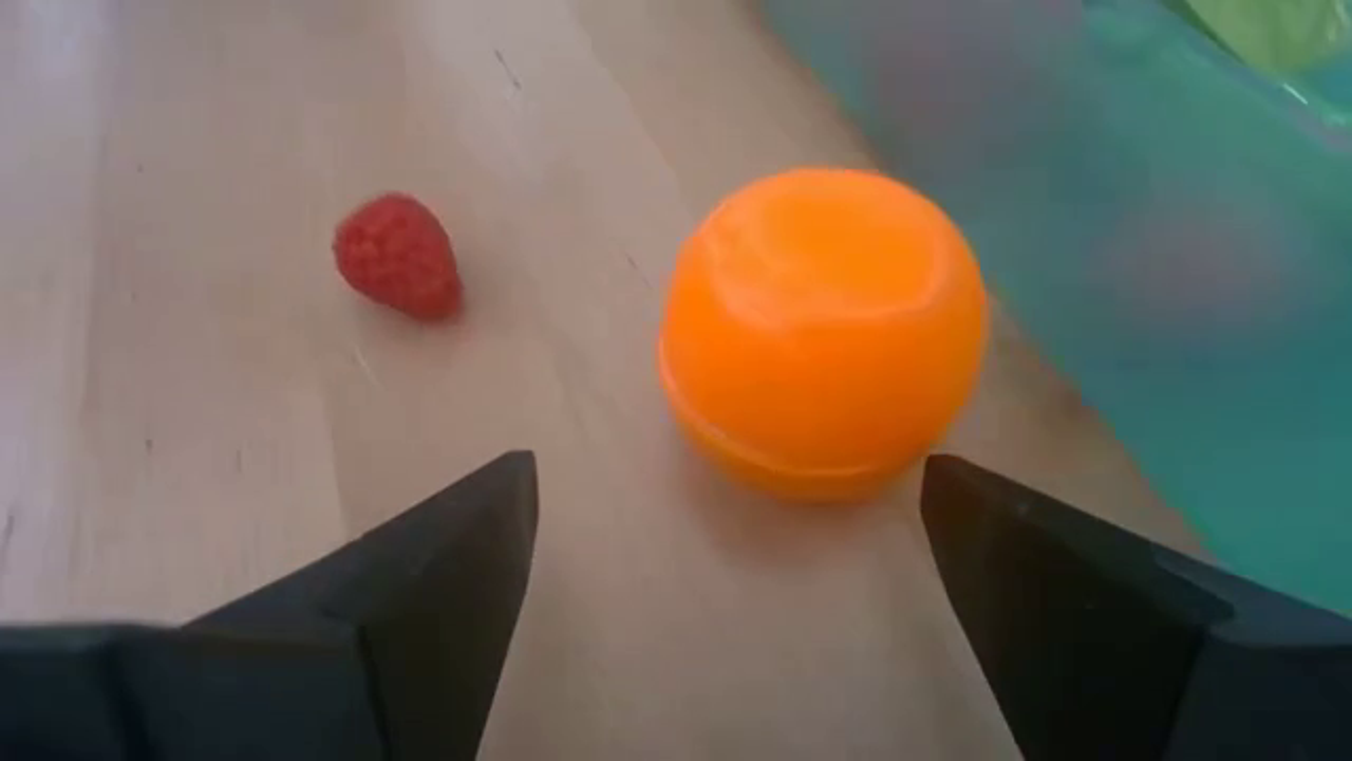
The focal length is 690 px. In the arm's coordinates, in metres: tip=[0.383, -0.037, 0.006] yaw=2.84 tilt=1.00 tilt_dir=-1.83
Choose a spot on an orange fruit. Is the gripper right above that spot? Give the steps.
Orange fruit: pixel (824, 328)
Spot straight below the gripper: (737, 543)
Error right in the image ≈ 0.012 m
Error up in the image ≈ 0.013 m
Image right, in the arm's axes = (cos(yaw), sin(yaw)) = (cos(2.84), sin(2.84)) = (-0.955, 0.297)
Image up, in the arm's axes = (-sin(yaw), cos(yaw)) = (-0.297, -0.955)
Move = error right · image right + error up · image up = 0.012 · (-0.955, 0.297) + 0.013 · (-0.297, -0.955) = (-0.015, -0.009) m
New position = tip + move = (0.383, -0.037) + (-0.015, -0.009) = (0.368, -0.046) m
Length of the move = √((-0.015)² + (-0.009)²) = 0.017 m
Lined up (within 0.02 m)? 0.017 < 0.02, so yes
